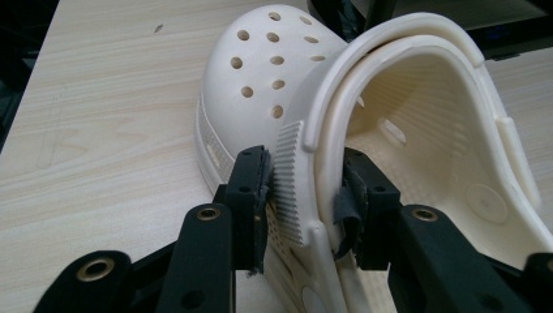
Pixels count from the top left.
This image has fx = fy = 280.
### So how far away from us is point (172, 116) in this picture?
216 mm

### Nearer to camera: point (31, 18), or point (290, 131)?
Point (290, 131)

### How far from the camera would you say point (24, 181) is?
185 mm

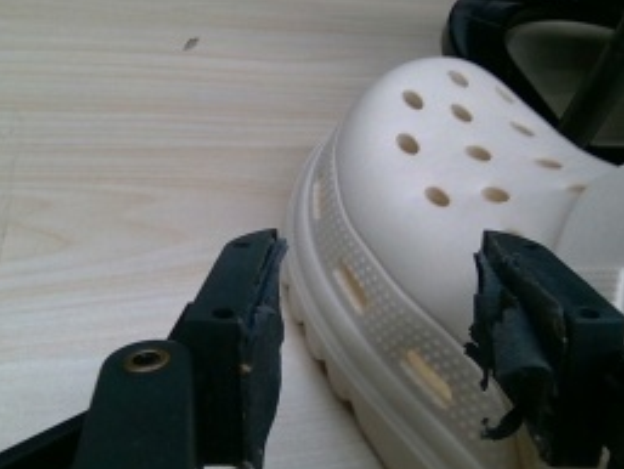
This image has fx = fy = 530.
### So how far away from us is point (358, 438) in this picture?
168 mm

### Nearer to camera: point (91, 244), or point (416, 385)?
Point (416, 385)

### How far from the camera would you say point (217, 115) is?
266 mm

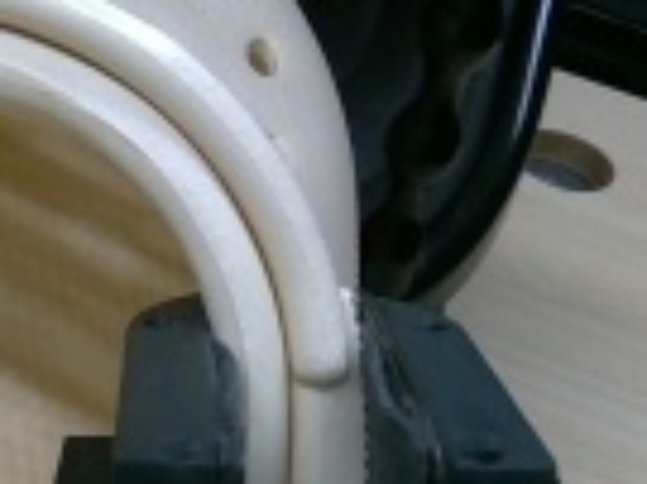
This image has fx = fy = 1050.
### So how far away from us is point (146, 443) in this picture?
76 mm

### Nearer to camera: point (510, 45), or point (572, 270)?
Point (510, 45)

### How far from the camera would you say point (625, 112) is?
559 mm

